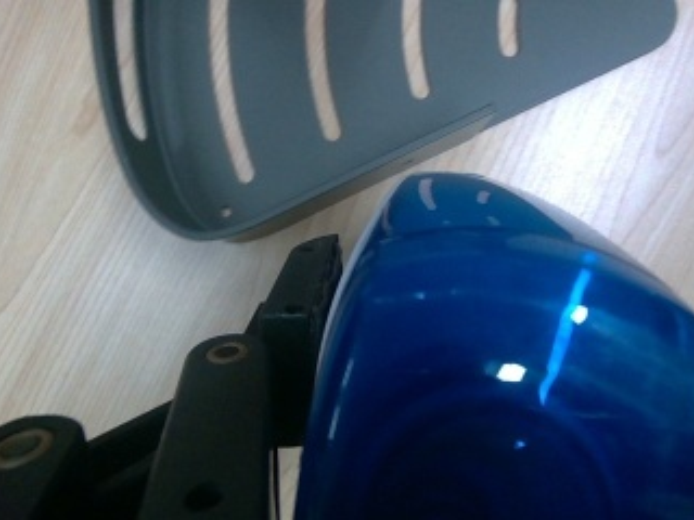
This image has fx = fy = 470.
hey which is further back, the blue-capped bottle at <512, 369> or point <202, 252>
point <202, 252>
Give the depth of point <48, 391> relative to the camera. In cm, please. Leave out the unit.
21.0
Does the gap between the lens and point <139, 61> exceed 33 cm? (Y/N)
N.
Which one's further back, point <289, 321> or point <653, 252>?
point <653, 252>
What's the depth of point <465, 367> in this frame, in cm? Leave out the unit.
6.1
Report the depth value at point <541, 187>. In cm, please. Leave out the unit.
19.3
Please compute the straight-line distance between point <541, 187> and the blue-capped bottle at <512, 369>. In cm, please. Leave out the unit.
15.4
